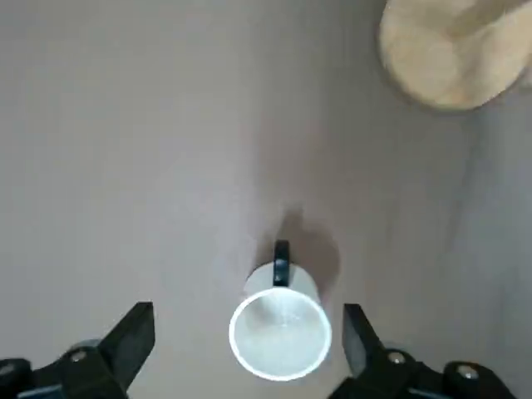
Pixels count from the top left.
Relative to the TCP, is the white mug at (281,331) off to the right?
Yes.
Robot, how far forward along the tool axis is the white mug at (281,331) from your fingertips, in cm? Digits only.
18.5
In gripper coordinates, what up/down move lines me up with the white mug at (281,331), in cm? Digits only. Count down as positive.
11.4
